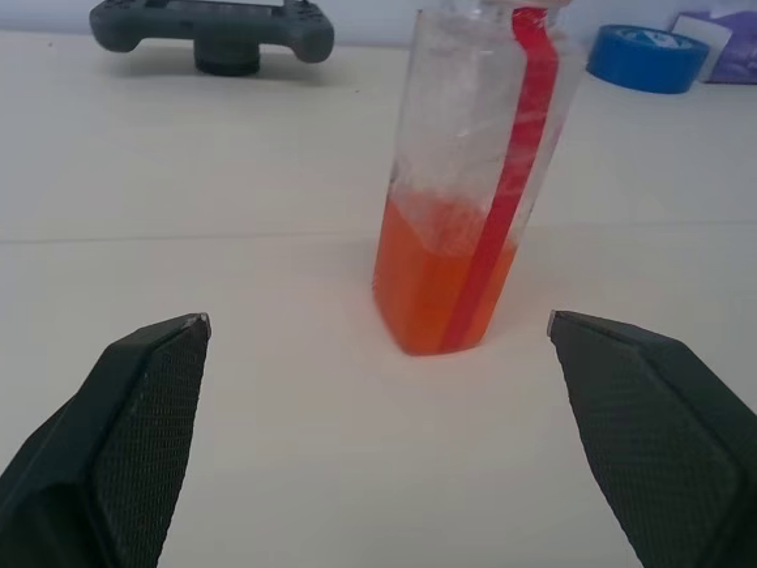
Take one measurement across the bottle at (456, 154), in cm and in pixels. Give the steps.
True size ≈ 5.7 cm
Edge pixels: (396, 143), (545, 170)
Apparent size = √((545 - 396)² + (170 - 143)²) = 151 px
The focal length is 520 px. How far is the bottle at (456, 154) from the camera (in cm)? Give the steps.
Depth = focal length · true size / apparent size = 520 · 5.7 / 151 = 19.6 cm
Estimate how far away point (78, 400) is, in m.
0.068
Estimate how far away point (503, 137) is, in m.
0.173
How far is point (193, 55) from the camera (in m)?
0.505
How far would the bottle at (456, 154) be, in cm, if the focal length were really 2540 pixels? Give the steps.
Depth = focal length · true size / apparent size = 2540 · 5.7 / 151 = 95.9 cm
